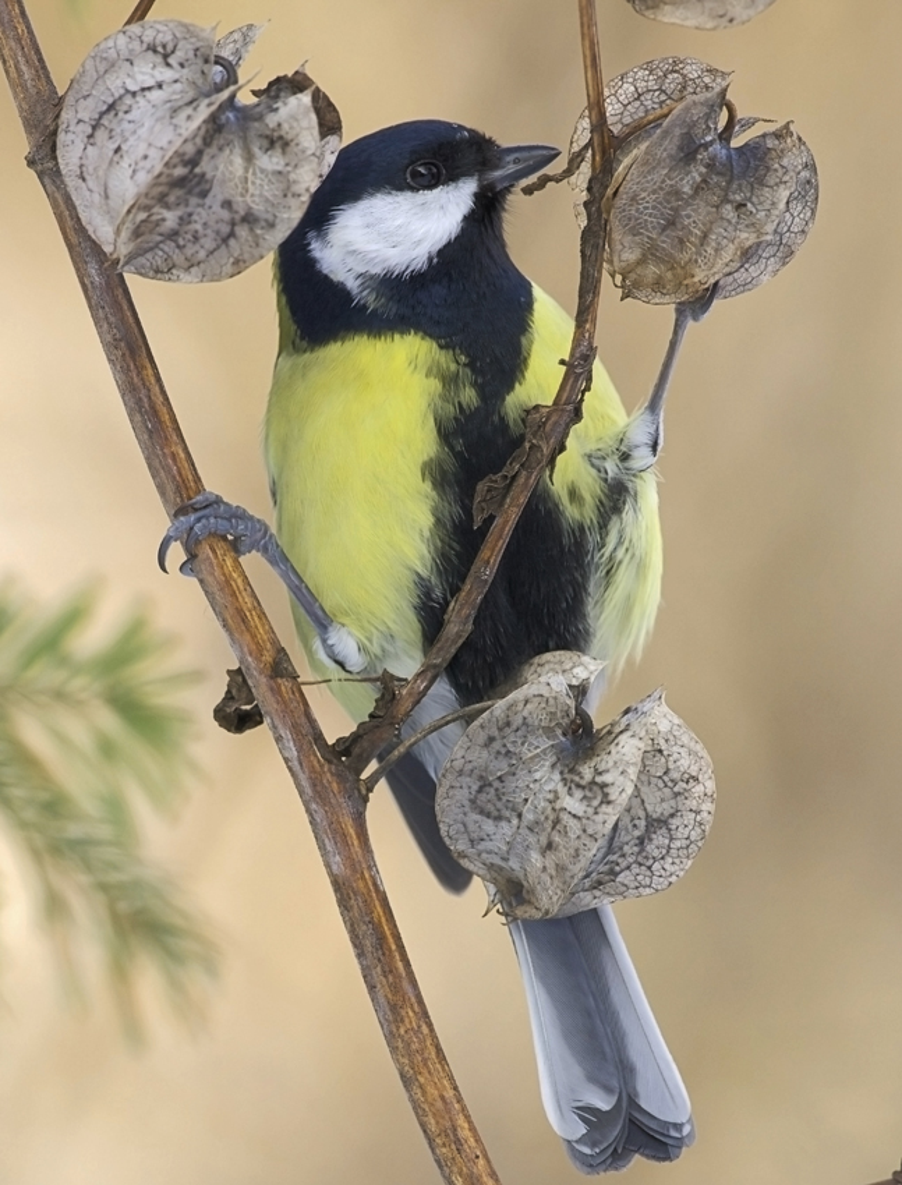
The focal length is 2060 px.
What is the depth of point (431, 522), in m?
0.367
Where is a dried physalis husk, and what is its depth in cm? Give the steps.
Position in the image: (188, 152)
Edge pixels: (63, 105), (308, 194)
Size in pixels = √((308 - 63)² + (194 - 105)²) = 261 px
True size ≈ 3.2 cm
Distance = focal length · true size / size in pixels = 2060 · 3.2 / 261 = 25.3 cm
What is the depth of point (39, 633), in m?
0.258
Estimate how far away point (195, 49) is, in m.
0.252
